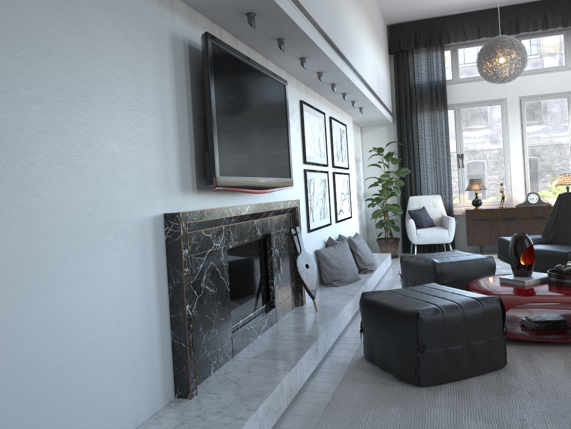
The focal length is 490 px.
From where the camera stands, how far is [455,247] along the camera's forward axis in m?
7.02

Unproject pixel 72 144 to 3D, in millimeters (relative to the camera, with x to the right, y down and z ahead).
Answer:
(-678, -158, 1572)

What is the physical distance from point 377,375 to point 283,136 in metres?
1.55

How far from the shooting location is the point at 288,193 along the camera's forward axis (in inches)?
143

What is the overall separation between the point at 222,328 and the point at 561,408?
1.52 meters

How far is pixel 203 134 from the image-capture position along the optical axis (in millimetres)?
2418

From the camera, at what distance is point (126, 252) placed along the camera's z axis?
5.90 feet

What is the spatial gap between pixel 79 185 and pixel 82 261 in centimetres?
24

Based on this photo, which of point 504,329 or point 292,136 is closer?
point 504,329

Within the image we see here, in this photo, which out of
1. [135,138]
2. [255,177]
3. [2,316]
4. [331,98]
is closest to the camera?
[2,316]

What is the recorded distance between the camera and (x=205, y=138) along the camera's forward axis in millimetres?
2437

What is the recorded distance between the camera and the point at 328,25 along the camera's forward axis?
3459 mm

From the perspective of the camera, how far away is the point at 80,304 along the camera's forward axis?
1.56 metres

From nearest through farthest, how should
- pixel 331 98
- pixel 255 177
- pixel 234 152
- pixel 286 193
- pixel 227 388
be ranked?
pixel 227 388 < pixel 234 152 < pixel 255 177 < pixel 286 193 < pixel 331 98

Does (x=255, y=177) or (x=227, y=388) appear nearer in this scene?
(x=227, y=388)

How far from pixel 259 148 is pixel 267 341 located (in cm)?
108

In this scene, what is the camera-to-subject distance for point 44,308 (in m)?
1.43

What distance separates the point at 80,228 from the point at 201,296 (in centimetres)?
79

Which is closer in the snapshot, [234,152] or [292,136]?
[234,152]

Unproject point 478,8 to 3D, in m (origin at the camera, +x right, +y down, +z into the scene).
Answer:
(2.60, -2.52, 6.68)

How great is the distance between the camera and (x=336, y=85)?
435 centimetres

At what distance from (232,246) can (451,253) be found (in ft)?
7.47

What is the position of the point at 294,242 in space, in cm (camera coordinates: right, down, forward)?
(6, 33, 349)
